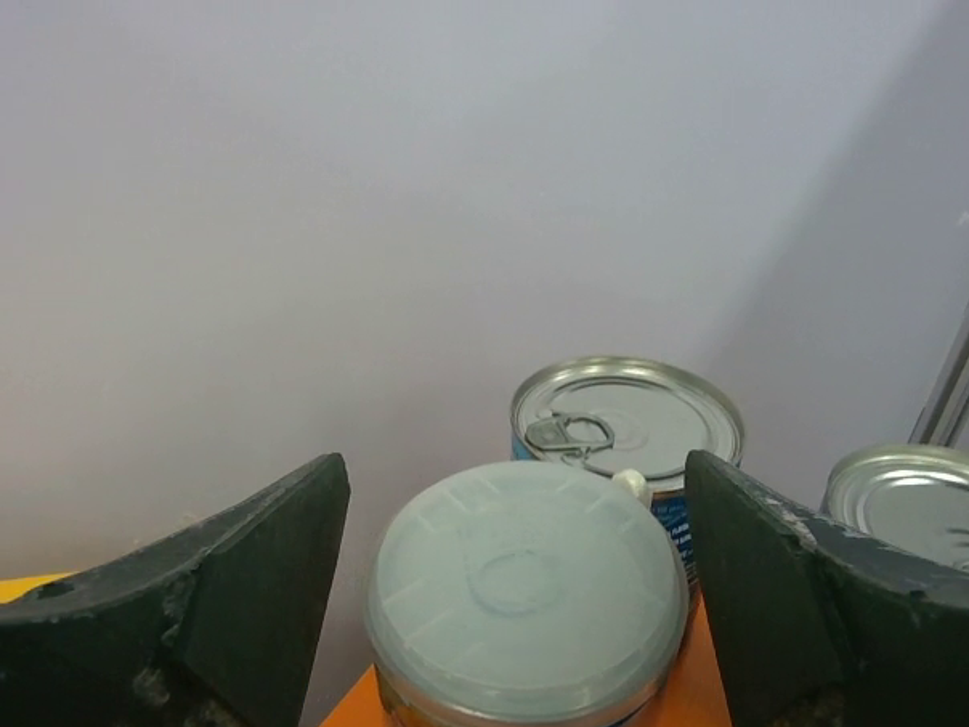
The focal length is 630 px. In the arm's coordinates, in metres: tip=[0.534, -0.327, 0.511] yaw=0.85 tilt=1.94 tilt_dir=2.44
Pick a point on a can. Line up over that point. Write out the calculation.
Can: pixel (950, 506)
Where the gripper would land: (513, 465)
Offset right in the image ≈ 0.138 m
Offset up in the image ≈ 0.028 m (measured in the arm's xy plane; from this camera angle, the point appears below the landing spot)
Image right, in the arm's axes = (cos(yaw), sin(yaw)) = (cos(0.85), sin(0.85)) = (0.660, 0.751)
Image up, in the arm's axes = (-sin(yaw), cos(yaw)) = (-0.751, 0.660)
Move = offset right × image right + offset up × image up = 0.138 × (0.660, 0.751) + 0.028 × (-0.751, 0.660) = (0.070, 0.122) m
Target = tip + move = (0.534, -0.327) + (0.070, 0.122) = (0.604, -0.205) m
Length of the move = √(0.070² + 0.122²) = 0.141 m
Lined up to begin with (within 0.02 m)? 0.141 ≥ 0.02, so no
